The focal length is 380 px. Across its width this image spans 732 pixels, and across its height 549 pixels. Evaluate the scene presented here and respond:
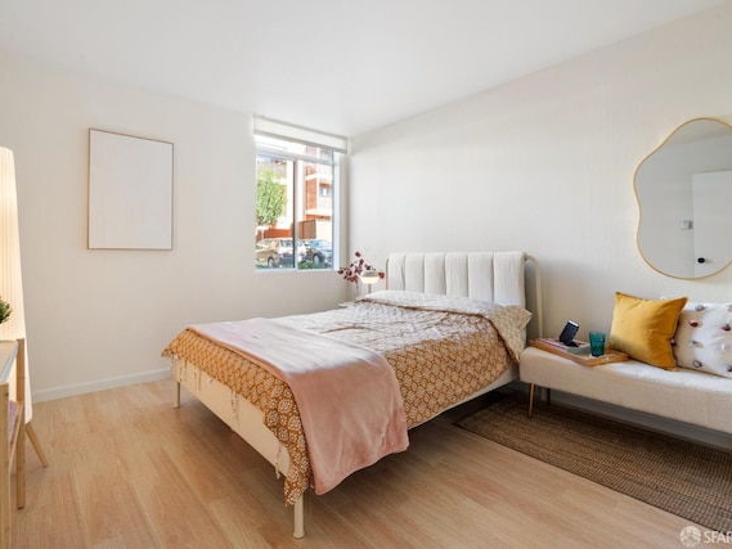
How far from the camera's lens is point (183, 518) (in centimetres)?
160

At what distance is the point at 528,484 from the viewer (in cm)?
190

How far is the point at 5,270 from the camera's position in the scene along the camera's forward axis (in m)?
1.98

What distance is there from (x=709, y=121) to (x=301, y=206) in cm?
361

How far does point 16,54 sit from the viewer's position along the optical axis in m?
2.69

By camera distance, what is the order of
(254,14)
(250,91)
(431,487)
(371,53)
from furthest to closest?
(250,91)
(371,53)
(254,14)
(431,487)

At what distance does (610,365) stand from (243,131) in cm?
374

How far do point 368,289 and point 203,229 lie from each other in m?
1.98

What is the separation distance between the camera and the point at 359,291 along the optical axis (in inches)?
183

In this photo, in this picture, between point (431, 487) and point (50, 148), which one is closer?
point (431, 487)

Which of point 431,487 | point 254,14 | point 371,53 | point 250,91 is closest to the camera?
point 431,487

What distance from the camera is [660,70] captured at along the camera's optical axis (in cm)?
253

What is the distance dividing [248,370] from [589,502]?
1707mm

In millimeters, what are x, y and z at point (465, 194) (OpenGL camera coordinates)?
(938, 759, -3606)

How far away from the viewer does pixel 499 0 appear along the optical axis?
2.23 metres

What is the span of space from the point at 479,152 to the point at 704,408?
2.47 metres

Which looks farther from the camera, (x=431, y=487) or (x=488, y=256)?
(x=488, y=256)

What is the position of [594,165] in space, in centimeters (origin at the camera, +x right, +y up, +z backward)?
(168, 80, -281)

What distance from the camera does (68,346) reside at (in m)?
2.95

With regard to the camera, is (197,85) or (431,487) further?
(197,85)

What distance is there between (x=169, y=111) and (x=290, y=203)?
1525 millimetres

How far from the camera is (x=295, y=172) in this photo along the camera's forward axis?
14.6 ft

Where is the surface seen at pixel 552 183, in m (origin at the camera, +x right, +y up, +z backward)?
(1.48, 0.73, -3.04)
